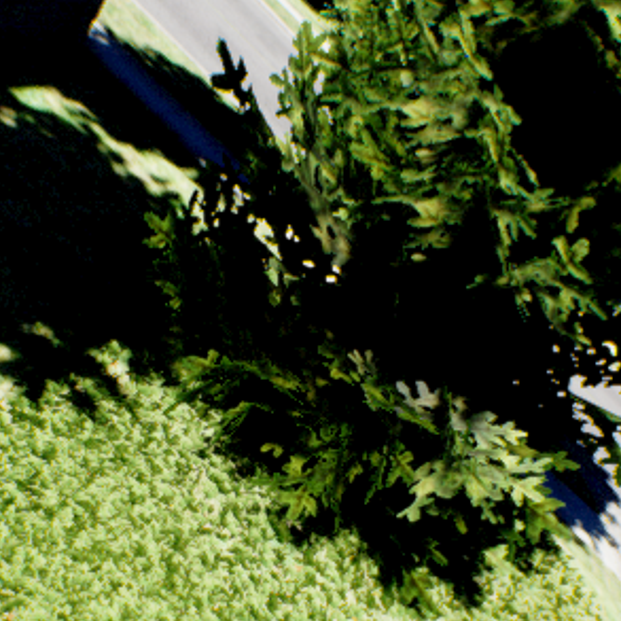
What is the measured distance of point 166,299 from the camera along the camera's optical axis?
686cm

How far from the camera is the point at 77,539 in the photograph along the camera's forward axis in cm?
404

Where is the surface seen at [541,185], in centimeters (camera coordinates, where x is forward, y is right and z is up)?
(483, 149, 75)

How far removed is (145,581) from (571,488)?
29.6 feet

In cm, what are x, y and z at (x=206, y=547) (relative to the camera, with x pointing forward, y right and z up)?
(475, -78, -177)

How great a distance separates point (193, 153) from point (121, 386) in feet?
16.6

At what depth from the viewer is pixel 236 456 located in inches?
228

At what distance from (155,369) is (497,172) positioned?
3377mm

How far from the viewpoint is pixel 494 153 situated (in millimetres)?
3856

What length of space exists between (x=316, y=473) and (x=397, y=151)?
2.38 m

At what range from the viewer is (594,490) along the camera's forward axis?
12226mm

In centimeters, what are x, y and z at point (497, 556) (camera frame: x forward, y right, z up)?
(628, 178, -238)

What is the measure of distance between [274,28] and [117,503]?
58.4ft

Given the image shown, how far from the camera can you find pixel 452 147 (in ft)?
16.9

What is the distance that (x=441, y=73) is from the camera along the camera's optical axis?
4.29 metres

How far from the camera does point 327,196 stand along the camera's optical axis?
5143 millimetres

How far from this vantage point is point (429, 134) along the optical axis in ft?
15.9

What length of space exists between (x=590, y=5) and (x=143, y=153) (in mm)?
6036
